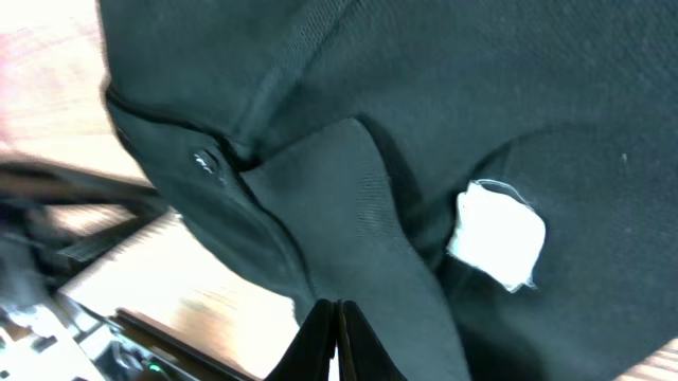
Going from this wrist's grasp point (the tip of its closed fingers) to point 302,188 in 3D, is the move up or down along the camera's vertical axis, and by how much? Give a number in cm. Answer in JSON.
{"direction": "up", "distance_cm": 3.5}

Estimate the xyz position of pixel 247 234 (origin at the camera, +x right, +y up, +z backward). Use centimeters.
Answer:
(-5.0, -2.6, -19.5)

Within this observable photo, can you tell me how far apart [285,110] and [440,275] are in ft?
0.344

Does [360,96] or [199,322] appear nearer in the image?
[360,96]

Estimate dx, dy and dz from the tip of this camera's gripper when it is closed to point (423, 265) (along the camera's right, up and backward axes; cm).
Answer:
(3.9, 0.1, -5.7)

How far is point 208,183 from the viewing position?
0.621ft

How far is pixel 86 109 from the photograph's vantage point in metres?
0.256

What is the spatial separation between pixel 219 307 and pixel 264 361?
0.065m

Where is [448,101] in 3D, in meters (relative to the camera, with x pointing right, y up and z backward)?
(0.040, 0.031, -0.121)

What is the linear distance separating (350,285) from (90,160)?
0.260 meters

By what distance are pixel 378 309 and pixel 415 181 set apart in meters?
0.072

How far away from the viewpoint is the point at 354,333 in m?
0.071

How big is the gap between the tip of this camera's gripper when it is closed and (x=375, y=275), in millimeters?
73

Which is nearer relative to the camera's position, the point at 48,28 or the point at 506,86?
the point at 506,86

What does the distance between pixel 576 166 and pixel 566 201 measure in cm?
1.3

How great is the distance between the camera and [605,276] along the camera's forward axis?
124mm

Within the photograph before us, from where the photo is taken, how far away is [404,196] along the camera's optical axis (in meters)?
0.148

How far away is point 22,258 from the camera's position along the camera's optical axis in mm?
165

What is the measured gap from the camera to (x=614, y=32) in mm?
92

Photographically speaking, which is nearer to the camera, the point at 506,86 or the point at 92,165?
the point at 506,86

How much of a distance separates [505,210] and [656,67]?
0.059 m

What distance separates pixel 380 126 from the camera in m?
0.138

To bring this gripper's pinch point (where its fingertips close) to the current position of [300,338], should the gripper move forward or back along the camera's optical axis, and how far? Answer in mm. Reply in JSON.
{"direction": "back", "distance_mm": 26}

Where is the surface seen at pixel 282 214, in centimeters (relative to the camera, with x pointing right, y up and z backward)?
(-2.7, -1.3, -17.7)

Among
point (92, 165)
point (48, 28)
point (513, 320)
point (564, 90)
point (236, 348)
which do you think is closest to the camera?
point (564, 90)

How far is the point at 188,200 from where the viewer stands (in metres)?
0.203

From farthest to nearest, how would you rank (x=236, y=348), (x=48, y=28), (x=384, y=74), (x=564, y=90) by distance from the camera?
(x=236, y=348), (x=48, y=28), (x=384, y=74), (x=564, y=90)
